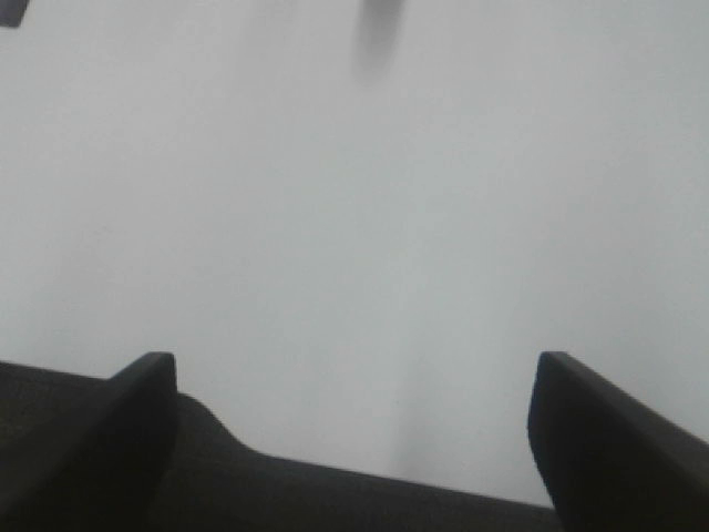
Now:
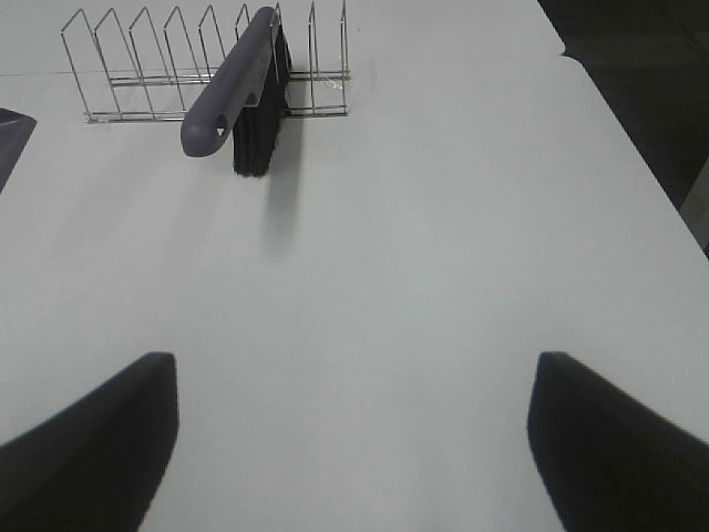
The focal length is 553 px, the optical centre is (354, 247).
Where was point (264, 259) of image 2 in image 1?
[352, 71]
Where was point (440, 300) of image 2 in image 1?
[560, 161]
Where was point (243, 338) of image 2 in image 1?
[319, 169]
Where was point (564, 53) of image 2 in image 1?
out of view
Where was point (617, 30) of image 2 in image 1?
out of view
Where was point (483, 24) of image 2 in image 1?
out of view
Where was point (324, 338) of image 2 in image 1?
[412, 186]
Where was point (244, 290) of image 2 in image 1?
[325, 109]
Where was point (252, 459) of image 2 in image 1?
[317, 309]
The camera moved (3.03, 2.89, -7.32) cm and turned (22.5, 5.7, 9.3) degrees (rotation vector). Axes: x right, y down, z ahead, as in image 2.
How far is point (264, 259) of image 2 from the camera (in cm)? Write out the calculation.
Match in image 1: (352, 71)
Lens distortion: small
Without the rotation = (352, 71) rotated by (-22.5, -5.7, -9.3) degrees = (288, 300)
Disparity in y = 300 - 259 = 41 px
Pixels from centre = 300 - 247 = 53 px
Depth = (focal length * move down - pixels from centre * move ahead) / disparity = (553 * 2.89 - 53 * (-7.32)) / 41 = (1598.17 - (-387.96)) / 41 = 1986.13 / 41 = 48.4 cm
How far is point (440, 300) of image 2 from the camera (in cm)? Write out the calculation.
Match in image 1: (560, 161)
Lens distortion: small
Without the rotation = (560, 161) rotated by (-22.5, -5.7, -9.3) degrees = (502, 352)
Disparity in x = 502 - 440 = 62 px
Pixels from centre = 502 - 354 = 148 px
Depth = (focal length * move right - pixels from centre * move ahead) / disparity = (553 * 3.03 - 148 * (-7.32)) / 62 = (1675.59 - (-1083.36)) / 62 = 2758.95 / 62 = 44.5 cm
